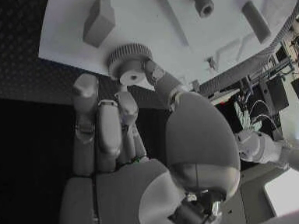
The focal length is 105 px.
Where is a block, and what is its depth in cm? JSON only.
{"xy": [98, 21], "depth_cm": 5.1}
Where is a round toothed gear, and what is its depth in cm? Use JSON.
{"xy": [129, 64], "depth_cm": 11.7}
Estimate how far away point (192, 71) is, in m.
0.227
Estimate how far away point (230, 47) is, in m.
0.154
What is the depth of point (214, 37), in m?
0.117
